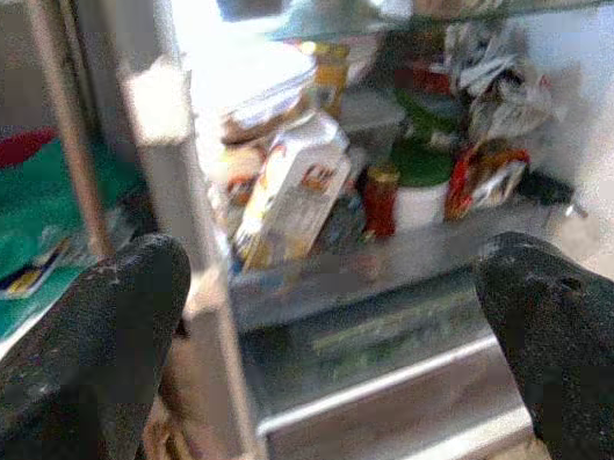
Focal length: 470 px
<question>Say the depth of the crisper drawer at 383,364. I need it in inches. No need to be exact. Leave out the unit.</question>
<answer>22</answer>
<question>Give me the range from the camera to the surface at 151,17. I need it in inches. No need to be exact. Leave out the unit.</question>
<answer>9</answer>
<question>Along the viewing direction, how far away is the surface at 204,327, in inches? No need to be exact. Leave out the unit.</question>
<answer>14</answer>
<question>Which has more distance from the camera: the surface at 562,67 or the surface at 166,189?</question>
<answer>surface at 562,67</answer>
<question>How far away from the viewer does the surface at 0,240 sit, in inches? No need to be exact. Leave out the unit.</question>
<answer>20</answer>
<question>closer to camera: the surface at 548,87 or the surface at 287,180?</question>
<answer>surface at 287,180</answer>
